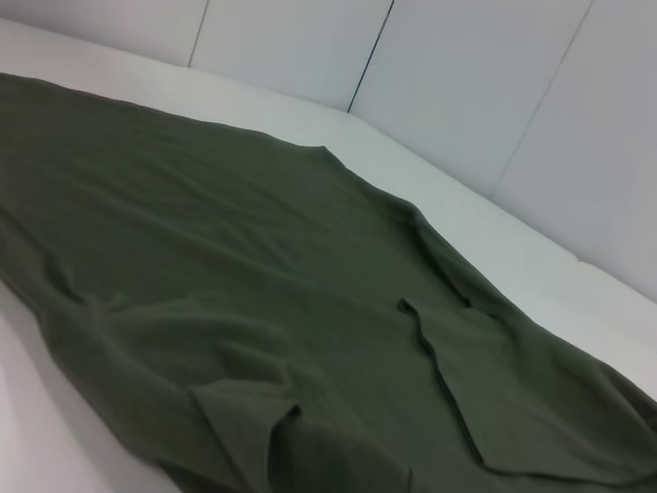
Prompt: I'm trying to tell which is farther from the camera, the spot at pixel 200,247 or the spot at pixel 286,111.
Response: spot at pixel 286,111

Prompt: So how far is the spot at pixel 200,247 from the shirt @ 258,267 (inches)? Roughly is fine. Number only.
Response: 2

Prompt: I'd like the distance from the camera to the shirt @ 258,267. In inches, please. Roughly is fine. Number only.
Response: 18

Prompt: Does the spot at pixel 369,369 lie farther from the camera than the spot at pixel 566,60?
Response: No.

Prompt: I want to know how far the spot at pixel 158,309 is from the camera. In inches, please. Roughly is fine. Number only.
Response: 14

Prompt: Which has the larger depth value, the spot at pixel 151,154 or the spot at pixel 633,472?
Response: spot at pixel 151,154

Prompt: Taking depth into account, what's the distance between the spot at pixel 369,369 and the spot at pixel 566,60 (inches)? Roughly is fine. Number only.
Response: 32

